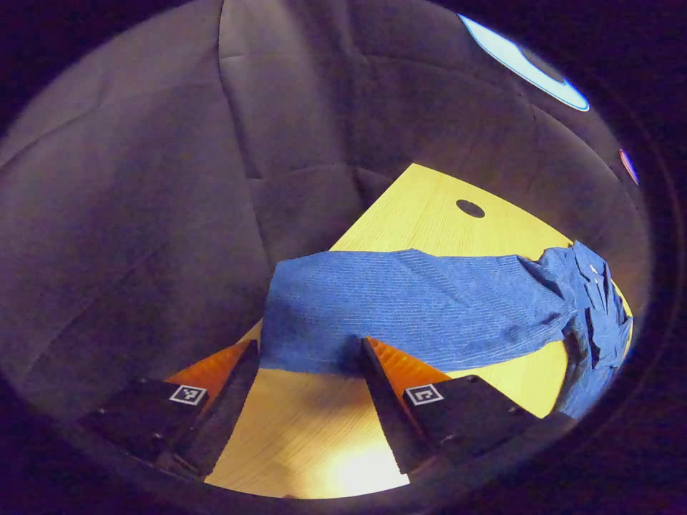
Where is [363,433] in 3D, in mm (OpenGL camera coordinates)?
(21, -139, -114)

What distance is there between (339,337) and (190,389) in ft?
0.380

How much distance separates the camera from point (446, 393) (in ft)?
0.226

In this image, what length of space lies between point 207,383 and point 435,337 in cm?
16.2

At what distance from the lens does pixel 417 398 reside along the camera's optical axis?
0.069 m

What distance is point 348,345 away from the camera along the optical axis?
157 millimetres

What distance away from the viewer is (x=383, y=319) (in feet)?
0.573

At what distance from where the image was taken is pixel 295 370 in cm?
14.2

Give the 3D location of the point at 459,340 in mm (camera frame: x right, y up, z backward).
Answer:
(98, -75, -160)

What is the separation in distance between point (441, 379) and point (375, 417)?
7.7 centimetres

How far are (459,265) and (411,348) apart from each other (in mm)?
118

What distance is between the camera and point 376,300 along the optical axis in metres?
0.186

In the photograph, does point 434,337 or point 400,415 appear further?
point 434,337

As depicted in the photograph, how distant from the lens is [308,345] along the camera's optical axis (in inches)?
6.14

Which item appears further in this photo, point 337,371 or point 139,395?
point 337,371

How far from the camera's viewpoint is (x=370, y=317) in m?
0.174

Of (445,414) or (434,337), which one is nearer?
(445,414)
